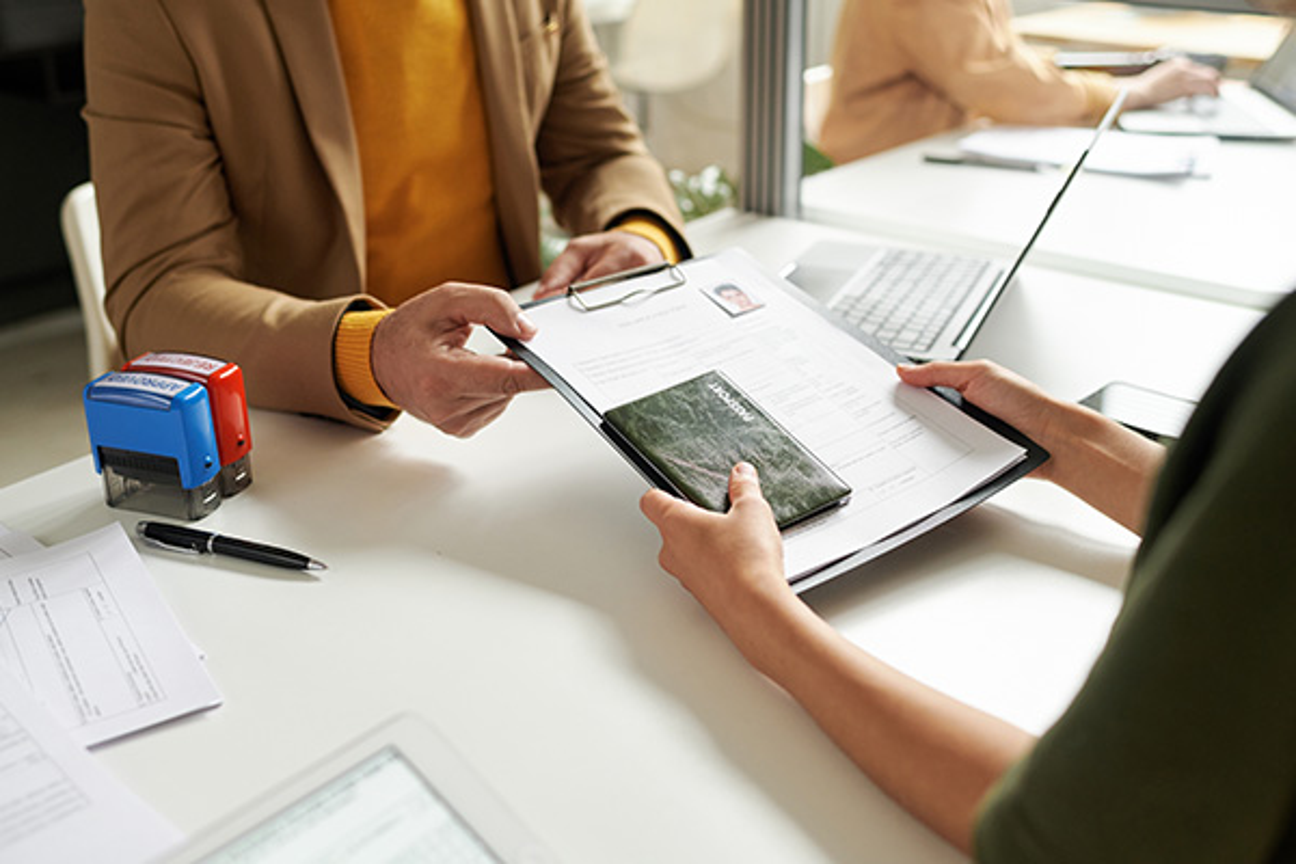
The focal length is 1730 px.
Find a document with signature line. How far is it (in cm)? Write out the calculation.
Location: (791, 385)
Endpoints: (536, 303), (990, 493)
Size in the image = sqrt((990 - 536)**2 + (493 - 303)**2) = 492 px
Actual size ~ 30.0 cm
Distance = focal length * actual size / size in the image = 1730 * 30.0 / 492 = 105.5 cm
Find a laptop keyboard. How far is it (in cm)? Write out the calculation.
Location: (908, 297)
Endpoints: (839, 314), (990, 264)
Size in the image = sqrt((990 - 839)**2 + (314 - 264)**2) = 159 px
Actual size ~ 12.0 cm
Distance = focal length * actual size / size in the image = 1730 * 12.0 / 159 = 130.6 cm
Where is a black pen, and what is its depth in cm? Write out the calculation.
Location: (223, 545)
Endpoints: (137, 530), (327, 569)
Size in the image = sqrt((327 - 137)**2 + (569 - 530)**2) = 194 px
Actual size ~ 11.1 cm
Distance = focal length * actual size / size in the image = 1730 * 11.1 / 194 = 99.0 cm
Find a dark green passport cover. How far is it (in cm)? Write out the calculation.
Location: (720, 443)
Endpoints: (616, 407), (845, 497)
Size in the image = sqrt((845 - 616)**2 + (497 - 407)**2) = 246 px
Actual size ~ 14.3 cm
Distance = focal length * actual size / size in the image = 1730 * 14.3 / 246 = 100.6 cm
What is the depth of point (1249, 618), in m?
0.678
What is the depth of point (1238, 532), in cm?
67.5
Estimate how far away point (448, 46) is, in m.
1.370
